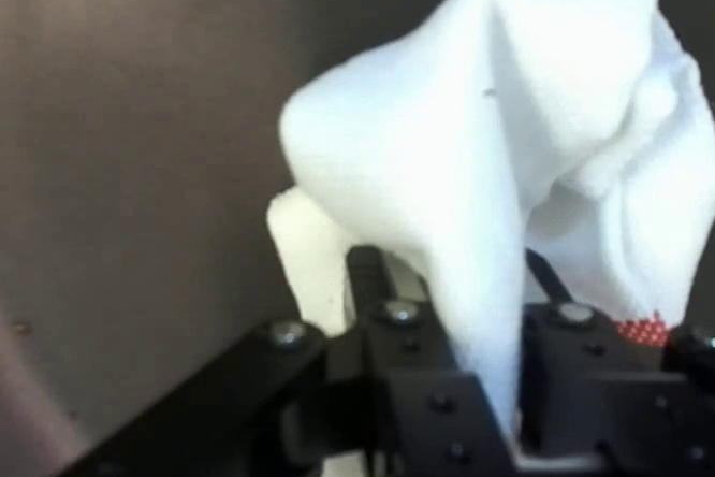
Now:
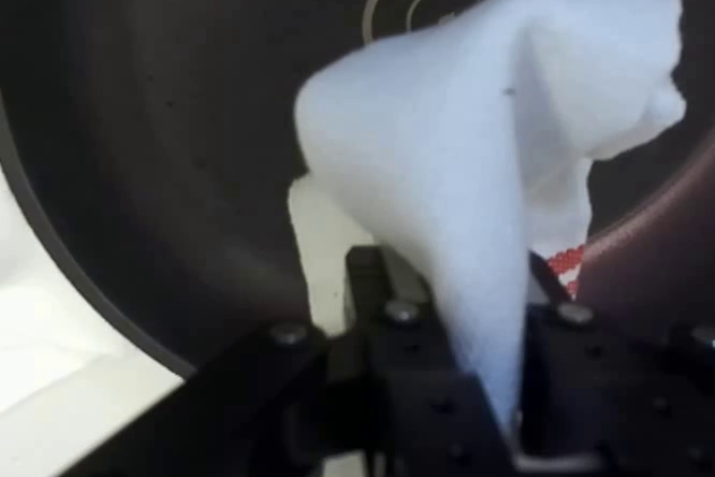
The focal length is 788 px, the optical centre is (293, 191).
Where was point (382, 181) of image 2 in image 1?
moved
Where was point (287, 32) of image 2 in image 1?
[179, 175]
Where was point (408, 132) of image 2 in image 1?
moved
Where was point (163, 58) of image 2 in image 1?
out of view
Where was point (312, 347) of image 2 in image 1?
on the gripper
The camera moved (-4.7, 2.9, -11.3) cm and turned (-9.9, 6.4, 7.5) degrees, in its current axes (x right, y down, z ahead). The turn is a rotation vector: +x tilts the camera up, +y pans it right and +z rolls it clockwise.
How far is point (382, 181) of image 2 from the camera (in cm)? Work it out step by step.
Match in image 1: it moved, so can't triangulate
Depth by eye ≈ 13.6 cm
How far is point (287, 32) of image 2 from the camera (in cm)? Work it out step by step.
Match in image 1: (179, 175)
Lens distortion: small
Corrected for the turn = (179, 175) rotated by (9.9, -6.4, -7.5) degrees = (74, 57)
Parallax in x = 74 - 287 = -213 px
Pixels from centre = 74 - 293 = -219 px
Depth = (focal length × move right - pixels from centre × move ahead) / parallax = (788 × (-4.7) - (-219) × (-11.3)) / (-213) = (-3703.6 - 2474.7) / (-213) = -6178.3 / (-213) = 29.0 cm
